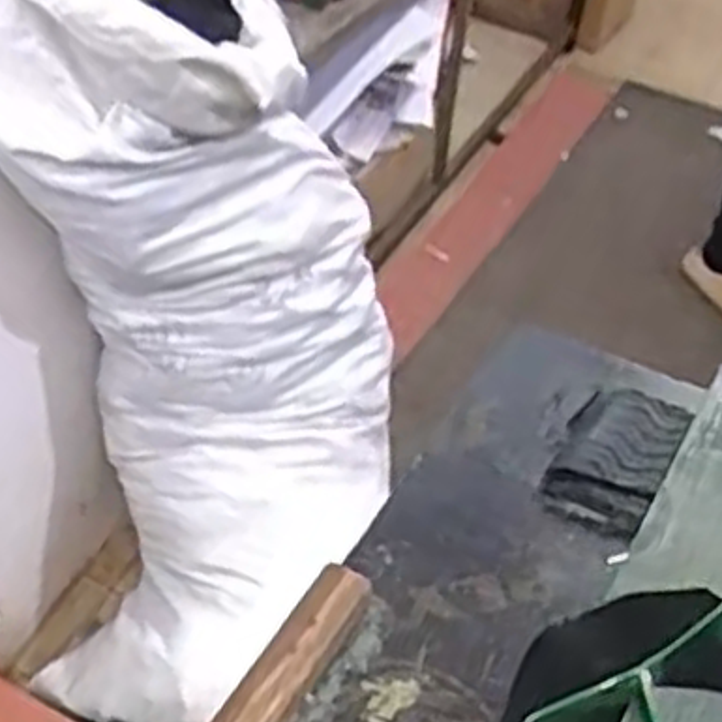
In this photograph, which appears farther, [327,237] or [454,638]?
[327,237]

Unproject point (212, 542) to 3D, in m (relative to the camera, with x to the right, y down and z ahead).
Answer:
(-0.194, 0.239, 1.602)

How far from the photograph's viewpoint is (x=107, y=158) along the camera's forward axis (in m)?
1.232

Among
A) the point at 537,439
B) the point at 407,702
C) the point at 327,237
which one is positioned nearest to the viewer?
the point at 407,702

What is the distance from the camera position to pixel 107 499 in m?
1.879

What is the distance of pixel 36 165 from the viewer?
1.241 meters

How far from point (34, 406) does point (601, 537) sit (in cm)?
106.5

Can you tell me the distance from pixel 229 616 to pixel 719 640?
1.050 meters

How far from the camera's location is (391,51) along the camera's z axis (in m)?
2.210

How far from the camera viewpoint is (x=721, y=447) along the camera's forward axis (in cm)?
75.1

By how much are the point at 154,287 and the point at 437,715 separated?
91.3 centimetres

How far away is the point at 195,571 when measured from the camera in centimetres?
161.2

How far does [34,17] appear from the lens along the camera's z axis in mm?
1144

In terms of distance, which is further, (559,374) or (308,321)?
(308,321)

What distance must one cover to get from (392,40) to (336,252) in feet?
2.579

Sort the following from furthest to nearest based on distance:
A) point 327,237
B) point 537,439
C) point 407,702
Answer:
point 327,237 → point 537,439 → point 407,702

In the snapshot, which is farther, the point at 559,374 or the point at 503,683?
the point at 559,374

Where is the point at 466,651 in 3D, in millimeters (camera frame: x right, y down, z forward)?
(55, 153, 642)

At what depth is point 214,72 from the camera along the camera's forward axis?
119.4cm

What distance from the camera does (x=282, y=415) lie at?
62.20 inches

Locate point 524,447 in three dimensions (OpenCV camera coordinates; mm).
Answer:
(102, 54, 772)

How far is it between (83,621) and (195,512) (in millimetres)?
443

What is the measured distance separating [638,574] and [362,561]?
151 millimetres
